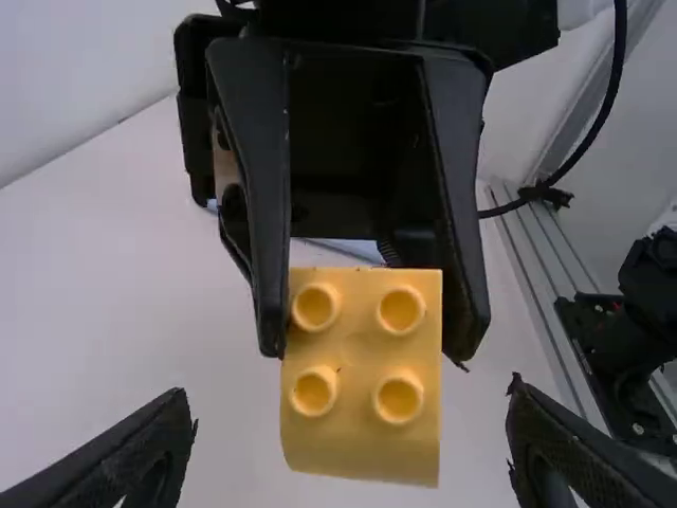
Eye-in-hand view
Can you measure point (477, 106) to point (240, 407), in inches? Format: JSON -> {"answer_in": 12.2}
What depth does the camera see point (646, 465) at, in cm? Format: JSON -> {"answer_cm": 6.0}
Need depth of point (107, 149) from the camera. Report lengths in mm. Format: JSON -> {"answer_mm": 596}
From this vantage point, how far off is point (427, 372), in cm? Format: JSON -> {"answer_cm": 7.7}
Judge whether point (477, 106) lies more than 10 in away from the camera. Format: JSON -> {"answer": false}
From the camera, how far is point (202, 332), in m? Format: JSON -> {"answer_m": 0.390}
